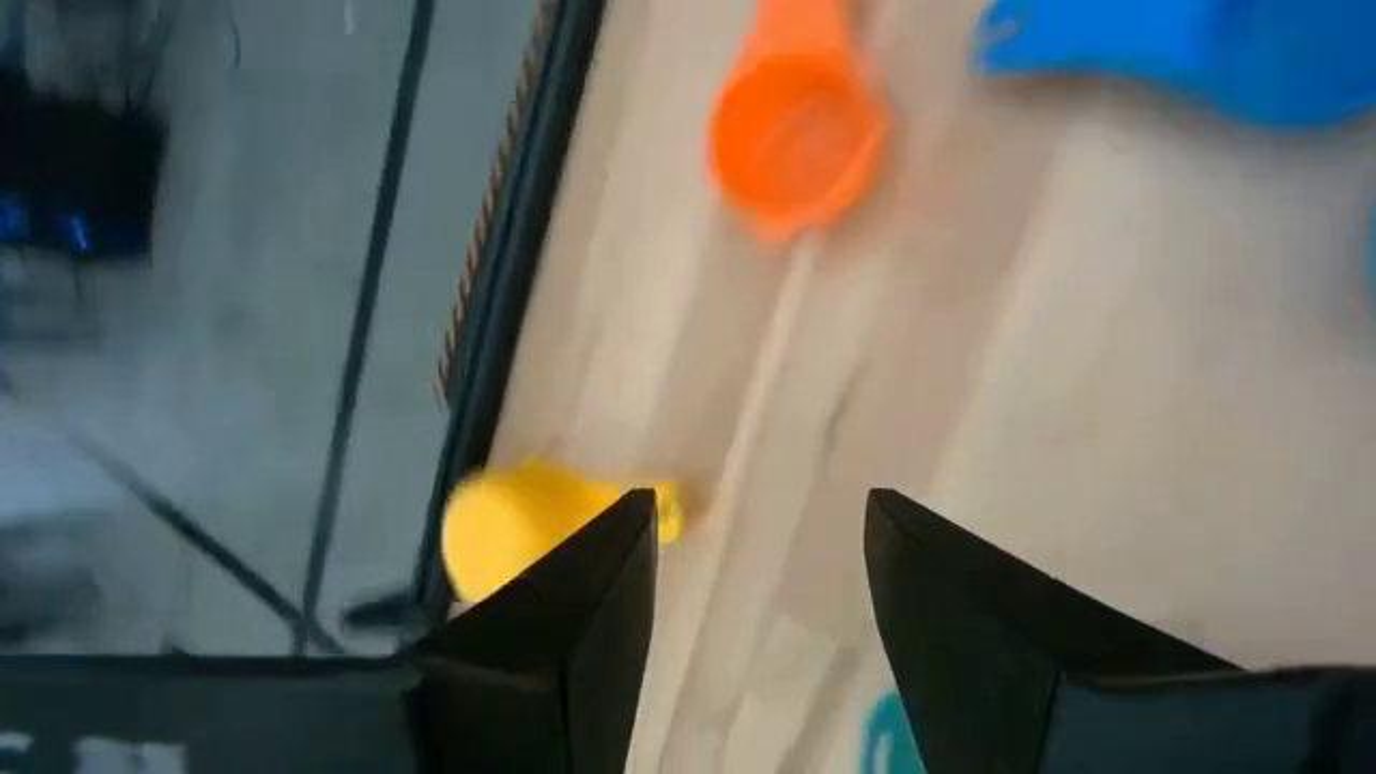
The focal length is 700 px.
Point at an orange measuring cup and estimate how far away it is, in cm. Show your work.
Location: (800, 117)
Edge pixels: (712, 120), (886, 120)
Size in pixels = 886 - 712 = 174 px
Real size ≈ 7.3 cm
Depth = focal length × real size / size in pixels = 700 × 7.3 / 174 = 29.4 cm
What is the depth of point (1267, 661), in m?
0.24
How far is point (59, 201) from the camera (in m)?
2.23
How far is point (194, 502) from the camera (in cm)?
220.3
